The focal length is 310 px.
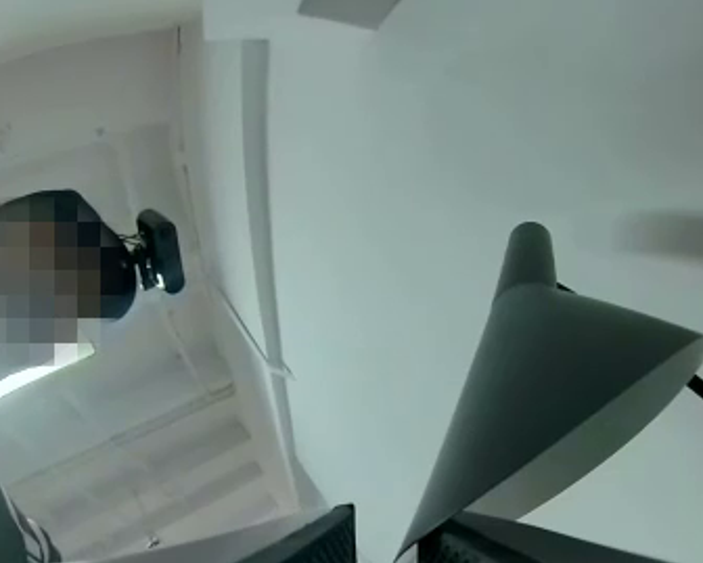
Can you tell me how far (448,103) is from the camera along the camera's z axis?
0.40 metres

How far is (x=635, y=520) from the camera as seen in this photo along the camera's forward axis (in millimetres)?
244

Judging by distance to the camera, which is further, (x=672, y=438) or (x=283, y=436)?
(x=283, y=436)

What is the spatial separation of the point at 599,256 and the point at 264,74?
0.88 m

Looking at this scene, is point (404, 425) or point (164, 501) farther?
point (164, 501)

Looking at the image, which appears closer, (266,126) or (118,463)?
(266,126)

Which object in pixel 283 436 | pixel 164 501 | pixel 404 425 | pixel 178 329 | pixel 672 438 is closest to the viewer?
pixel 672 438

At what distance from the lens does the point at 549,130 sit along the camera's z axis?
297mm

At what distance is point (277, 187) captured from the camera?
91.1 centimetres

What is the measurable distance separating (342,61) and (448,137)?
28.8 centimetres

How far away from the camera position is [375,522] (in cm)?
107.2

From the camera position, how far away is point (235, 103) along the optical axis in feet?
2.79

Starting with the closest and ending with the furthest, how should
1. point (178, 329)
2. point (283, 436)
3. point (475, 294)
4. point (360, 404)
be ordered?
point (475, 294) → point (360, 404) → point (283, 436) → point (178, 329)

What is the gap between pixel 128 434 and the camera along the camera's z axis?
2.33m

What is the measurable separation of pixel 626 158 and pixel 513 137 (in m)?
0.13

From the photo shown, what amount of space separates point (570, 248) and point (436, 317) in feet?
0.82

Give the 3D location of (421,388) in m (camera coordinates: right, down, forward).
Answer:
(0.139, 0.211, 0.590)

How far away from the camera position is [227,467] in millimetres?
3413

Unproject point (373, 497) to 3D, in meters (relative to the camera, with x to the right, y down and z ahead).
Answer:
(0.068, 0.795, 0.993)

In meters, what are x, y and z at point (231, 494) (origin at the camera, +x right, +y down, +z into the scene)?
(-1.709, 2.772, 3.521)

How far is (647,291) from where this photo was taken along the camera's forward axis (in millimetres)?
239

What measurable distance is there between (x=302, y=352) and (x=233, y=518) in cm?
412.3

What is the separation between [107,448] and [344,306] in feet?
9.68
